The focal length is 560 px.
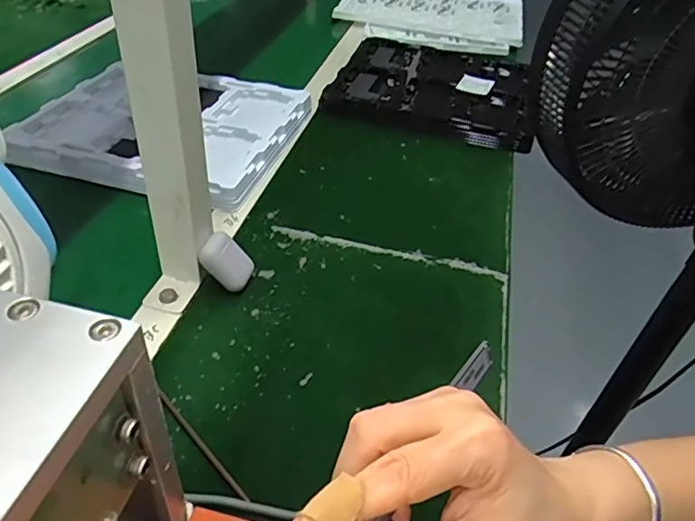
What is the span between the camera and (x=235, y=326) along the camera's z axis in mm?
509

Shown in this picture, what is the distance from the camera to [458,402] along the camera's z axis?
228 millimetres

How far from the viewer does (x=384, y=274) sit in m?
0.569

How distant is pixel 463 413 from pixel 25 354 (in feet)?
0.518

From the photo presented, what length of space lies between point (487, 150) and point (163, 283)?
0.476 meters

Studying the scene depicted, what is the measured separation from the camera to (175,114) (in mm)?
427

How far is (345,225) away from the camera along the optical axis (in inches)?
25.33

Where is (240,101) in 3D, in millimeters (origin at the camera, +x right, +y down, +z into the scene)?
(-152, -224, 789)

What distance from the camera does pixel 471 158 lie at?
765 mm

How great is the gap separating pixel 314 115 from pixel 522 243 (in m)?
0.392

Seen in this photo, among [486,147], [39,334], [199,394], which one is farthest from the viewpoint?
[486,147]

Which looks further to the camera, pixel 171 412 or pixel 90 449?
pixel 171 412

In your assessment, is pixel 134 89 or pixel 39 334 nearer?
pixel 39 334

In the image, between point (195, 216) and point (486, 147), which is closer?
point (195, 216)

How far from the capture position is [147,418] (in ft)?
0.668

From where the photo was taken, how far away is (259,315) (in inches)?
20.53

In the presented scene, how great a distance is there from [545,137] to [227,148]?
370 millimetres

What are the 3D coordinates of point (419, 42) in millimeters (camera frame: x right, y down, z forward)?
(134, -408, 1044)

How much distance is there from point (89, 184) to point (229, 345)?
30.9 cm

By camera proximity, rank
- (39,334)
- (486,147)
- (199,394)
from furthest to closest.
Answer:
(486,147), (199,394), (39,334)

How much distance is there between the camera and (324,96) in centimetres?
83.2

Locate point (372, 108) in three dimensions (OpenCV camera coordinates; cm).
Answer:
(3.6, -22.2, 81.3)

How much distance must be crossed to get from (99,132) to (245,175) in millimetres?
215
